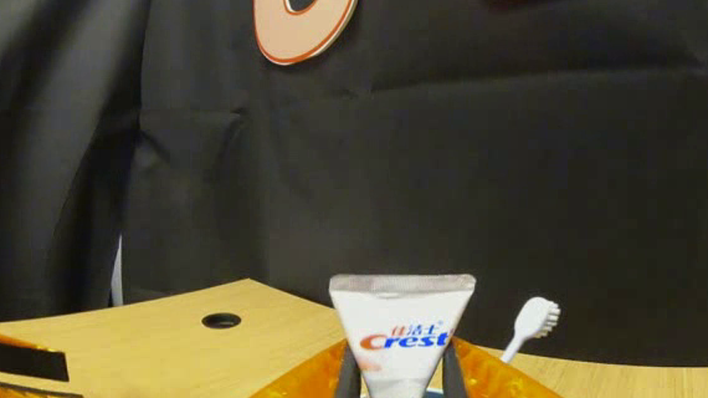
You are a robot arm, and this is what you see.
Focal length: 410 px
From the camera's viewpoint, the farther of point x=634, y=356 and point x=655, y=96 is point x=634, y=356.
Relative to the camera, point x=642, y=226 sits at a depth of 24.2 cm.
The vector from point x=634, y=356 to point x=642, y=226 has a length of 14.1 cm.
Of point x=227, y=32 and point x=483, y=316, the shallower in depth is point x=483, y=316.
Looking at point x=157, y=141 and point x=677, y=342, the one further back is point x=157, y=141.
